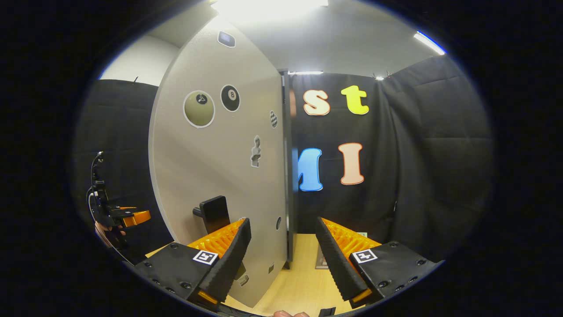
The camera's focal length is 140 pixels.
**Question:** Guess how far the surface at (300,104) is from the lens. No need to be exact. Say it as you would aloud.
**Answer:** Eighty-eight centimetres.

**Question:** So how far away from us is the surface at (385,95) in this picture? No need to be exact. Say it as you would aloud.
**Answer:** Seventy-six centimetres.

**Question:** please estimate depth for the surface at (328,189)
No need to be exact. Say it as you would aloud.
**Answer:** Eighty-six centimetres.

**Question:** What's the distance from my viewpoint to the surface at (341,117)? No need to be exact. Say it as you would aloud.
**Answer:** Eighty-six centimetres.

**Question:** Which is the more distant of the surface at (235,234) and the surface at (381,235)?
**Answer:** The surface at (381,235).

